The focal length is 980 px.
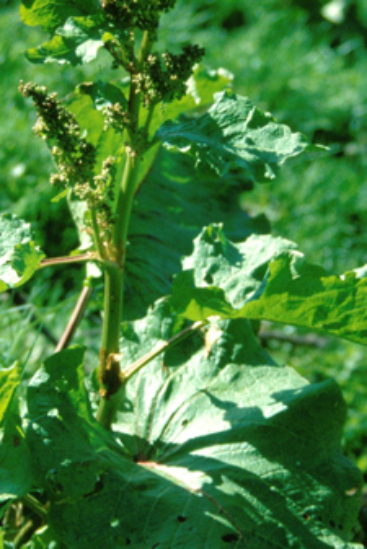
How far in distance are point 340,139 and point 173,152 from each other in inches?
76.8

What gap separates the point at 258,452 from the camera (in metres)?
1.68

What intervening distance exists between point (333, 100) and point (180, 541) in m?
2.84

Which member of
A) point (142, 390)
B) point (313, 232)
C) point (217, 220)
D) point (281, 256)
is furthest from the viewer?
point (313, 232)

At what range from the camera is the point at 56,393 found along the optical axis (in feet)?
5.29

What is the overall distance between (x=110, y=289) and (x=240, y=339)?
0.26 metres

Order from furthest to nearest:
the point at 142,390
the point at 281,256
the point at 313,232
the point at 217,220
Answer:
the point at 313,232, the point at 217,220, the point at 142,390, the point at 281,256

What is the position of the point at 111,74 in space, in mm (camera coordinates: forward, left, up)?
(3152, 231, 637)

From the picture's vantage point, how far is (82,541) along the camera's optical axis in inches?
61.6

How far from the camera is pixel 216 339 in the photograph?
181 cm

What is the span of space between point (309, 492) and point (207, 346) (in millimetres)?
341

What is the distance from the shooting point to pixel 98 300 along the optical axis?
7.34 feet

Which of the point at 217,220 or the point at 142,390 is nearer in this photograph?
the point at 142,390

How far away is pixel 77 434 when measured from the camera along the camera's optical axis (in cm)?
161

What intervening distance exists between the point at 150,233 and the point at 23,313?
1.74ft

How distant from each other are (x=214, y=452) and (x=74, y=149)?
57 cm

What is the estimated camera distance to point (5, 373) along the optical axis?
1579 millimetres

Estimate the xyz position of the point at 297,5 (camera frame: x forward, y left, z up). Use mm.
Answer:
(4789, -535, 1273)

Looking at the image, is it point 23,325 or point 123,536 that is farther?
point 23,325

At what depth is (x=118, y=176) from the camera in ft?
6.22

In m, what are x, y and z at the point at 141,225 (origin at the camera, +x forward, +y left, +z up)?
(2.12, 0.09, 0.10)

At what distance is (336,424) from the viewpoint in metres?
1.68

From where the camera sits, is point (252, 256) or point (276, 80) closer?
point (252, 256)
